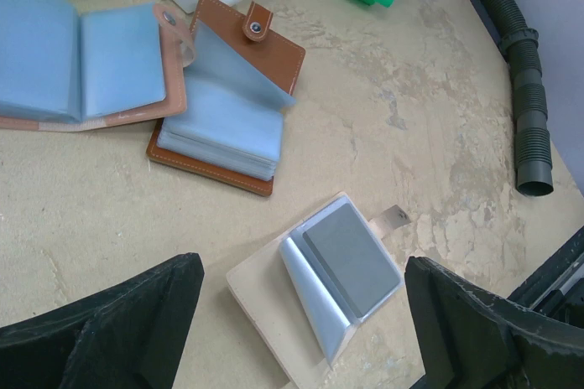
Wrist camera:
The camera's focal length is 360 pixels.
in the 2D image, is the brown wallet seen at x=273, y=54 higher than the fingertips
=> yes
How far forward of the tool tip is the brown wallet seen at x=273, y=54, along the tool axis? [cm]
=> 24.7 centimeters
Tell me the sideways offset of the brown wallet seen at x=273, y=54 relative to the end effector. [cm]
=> 3.8 centimeters left
